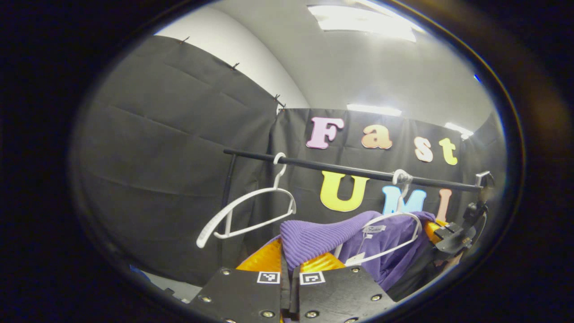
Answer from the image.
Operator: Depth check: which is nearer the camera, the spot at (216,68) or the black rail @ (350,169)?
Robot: the black rail @ (350,169)
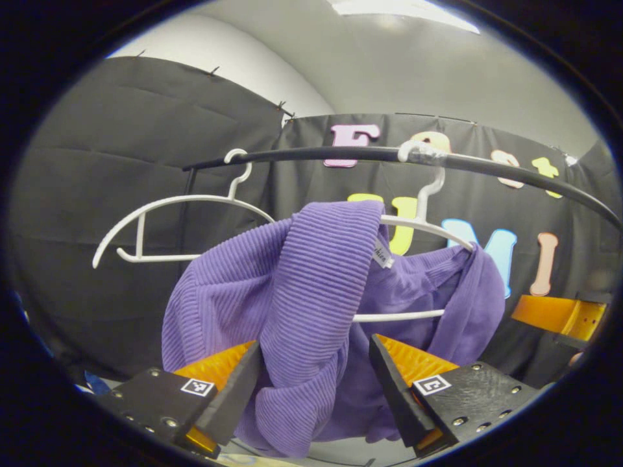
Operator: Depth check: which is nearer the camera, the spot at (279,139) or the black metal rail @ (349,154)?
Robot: the black metal rail @ (349,154)
